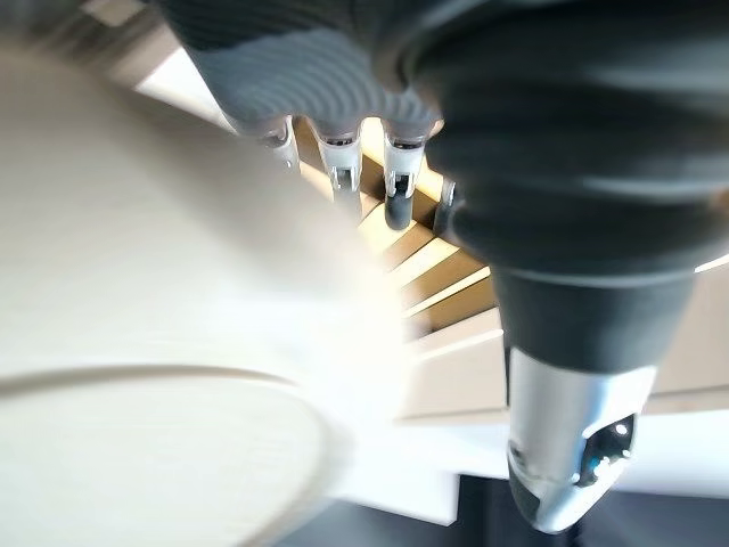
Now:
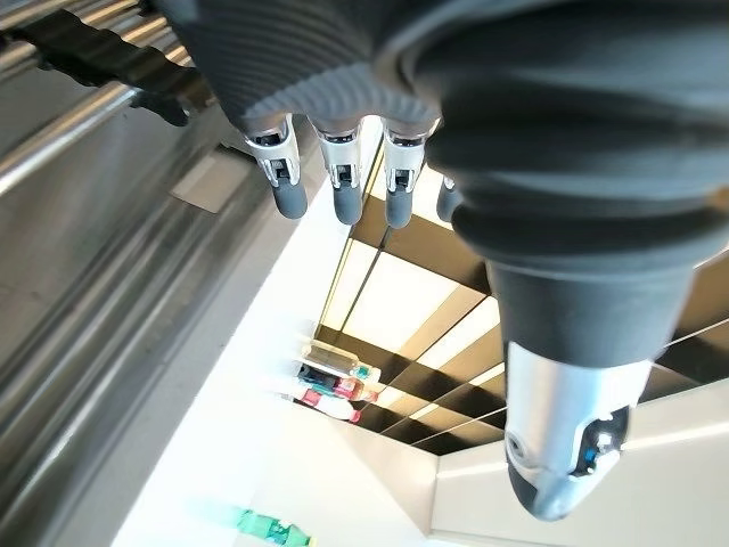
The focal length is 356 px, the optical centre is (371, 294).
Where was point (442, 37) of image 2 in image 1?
on the gripper
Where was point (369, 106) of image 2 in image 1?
on the gripper
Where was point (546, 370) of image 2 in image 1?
on the gripper
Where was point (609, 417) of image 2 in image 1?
on the gripper
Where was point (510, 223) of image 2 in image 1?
on the gripper
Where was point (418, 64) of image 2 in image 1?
on the gripper
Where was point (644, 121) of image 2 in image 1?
on the gripper
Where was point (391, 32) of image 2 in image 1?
on the gripper
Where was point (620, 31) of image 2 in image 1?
on the gripper
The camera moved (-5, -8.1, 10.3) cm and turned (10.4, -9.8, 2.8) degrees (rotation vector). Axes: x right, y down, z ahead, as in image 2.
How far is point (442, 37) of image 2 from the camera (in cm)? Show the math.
Match in image 1: it moves with the camera, so can't triangulate
Depth ≈ 5.5 cm
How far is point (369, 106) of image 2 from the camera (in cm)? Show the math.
Match in image 1: it moves with the camera, so can't triangulate
Depth ≈ 8.4 cm
